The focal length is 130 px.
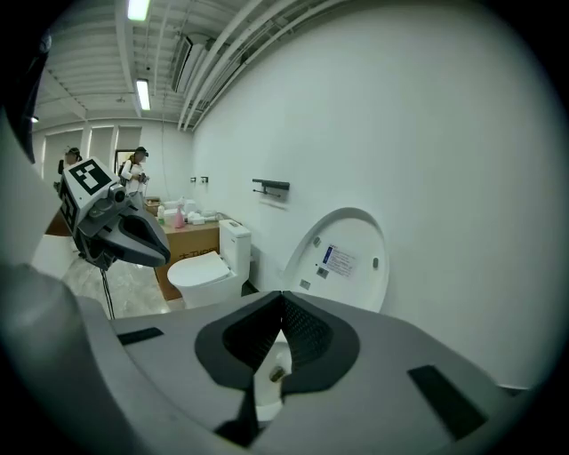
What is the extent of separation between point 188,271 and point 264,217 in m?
0.711

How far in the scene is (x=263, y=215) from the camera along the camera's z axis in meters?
1.052

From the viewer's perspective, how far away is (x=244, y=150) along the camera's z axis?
1190 millimetres

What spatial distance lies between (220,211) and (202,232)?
2.370 ft

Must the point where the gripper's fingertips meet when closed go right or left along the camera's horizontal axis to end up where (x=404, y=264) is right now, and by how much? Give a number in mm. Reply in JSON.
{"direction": "right", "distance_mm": 521}

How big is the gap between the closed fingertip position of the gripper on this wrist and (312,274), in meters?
0.563

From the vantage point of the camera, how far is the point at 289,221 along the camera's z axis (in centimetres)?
86.9

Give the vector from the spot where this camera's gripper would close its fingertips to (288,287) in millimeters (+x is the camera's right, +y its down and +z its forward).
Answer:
(39, 279, 565)

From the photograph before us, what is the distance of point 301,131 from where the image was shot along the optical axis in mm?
726

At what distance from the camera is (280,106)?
0.814 meters

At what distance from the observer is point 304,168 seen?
0.750 m

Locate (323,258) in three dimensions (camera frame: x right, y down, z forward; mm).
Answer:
(188, 153, 593)

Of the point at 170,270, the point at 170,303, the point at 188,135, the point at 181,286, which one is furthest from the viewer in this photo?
the point at 188,135

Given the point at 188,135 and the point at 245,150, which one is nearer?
the point at 245,150

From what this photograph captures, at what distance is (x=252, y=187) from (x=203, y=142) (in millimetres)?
2242

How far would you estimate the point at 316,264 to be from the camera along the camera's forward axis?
2.000ft

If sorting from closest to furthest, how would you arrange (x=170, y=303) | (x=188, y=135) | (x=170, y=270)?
(x=170, y=270)
(x=170, y=303)
(x=188, y=135)

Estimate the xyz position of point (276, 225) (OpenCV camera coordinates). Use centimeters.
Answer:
(-4.6, 0.2, 96.2)

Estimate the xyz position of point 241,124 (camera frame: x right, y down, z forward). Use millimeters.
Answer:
(-437, -1071, 1205)

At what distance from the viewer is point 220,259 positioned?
1038mm

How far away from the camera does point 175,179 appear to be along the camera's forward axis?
321.2 cm

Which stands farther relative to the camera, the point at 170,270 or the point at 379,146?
the point at 170,270

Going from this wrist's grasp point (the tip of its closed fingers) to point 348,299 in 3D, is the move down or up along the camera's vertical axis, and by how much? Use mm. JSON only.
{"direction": "down", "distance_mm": 271}

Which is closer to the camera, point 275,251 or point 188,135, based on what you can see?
point 275,251

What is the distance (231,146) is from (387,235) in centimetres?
166.2

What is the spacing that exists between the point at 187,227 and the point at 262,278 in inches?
31.87

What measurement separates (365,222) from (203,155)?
9.609 feet
